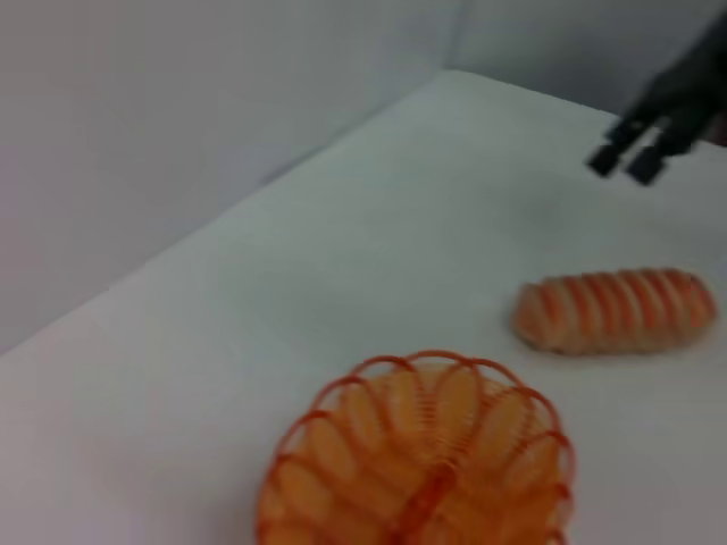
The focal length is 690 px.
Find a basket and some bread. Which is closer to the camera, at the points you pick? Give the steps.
Basket: pixel (420, 466), depth ≈ 36.7 cm
Bread: pixel (617, 309), depth ≈ 43.9 cm
Compare the depths: 36.7 < 43.9
Closer to the camera: basket
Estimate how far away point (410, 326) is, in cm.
46.7
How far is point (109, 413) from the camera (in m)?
0.387
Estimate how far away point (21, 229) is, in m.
0.380
